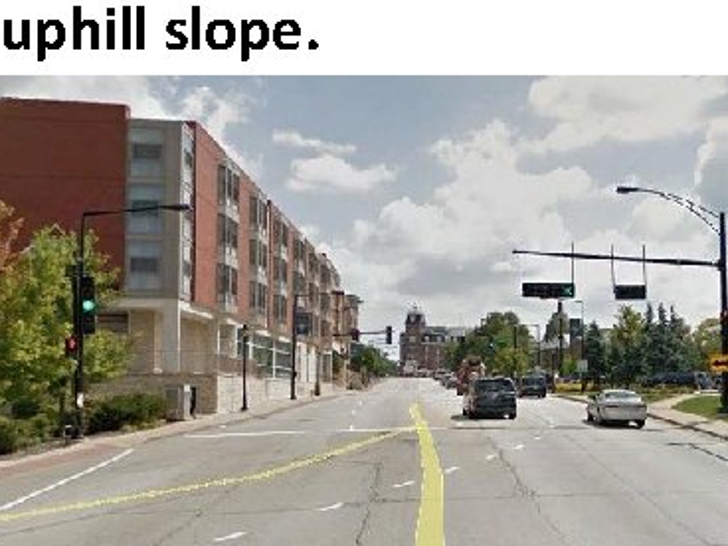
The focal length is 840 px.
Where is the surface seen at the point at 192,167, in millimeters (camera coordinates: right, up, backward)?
(-10827, 6664, -57456)

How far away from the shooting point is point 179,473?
18879 millimetres

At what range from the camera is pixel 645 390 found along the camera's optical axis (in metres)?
55.2

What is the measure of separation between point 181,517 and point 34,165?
46.4m

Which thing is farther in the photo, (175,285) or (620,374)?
(620,374)

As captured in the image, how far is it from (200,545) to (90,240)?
27605 millimetres

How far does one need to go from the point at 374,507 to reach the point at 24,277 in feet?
62.1

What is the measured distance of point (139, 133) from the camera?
5584 centimetres

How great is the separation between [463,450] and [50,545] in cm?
1233

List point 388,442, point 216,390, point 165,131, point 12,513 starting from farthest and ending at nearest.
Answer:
point 165,131 > point 216,390 > point 388,442 > point 12,513

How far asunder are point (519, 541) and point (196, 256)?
49.4 meters

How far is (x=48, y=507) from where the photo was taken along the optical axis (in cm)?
1489

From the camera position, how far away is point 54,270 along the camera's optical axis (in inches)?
1174

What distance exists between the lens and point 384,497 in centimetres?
1387

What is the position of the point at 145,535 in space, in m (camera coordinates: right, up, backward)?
(-2.94, -3.57, -11.62)

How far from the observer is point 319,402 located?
60521 mm

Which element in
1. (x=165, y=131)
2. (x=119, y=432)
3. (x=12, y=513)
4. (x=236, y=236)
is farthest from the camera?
(x=236, y=236)

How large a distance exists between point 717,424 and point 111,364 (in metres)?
22.7

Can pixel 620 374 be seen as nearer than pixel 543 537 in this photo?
No

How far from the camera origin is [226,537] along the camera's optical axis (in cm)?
1113

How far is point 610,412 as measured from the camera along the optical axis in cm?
2951

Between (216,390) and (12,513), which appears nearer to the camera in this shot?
(12,513)

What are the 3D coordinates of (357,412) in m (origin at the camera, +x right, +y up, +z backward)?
(-0.31, -7.12, -42.73)
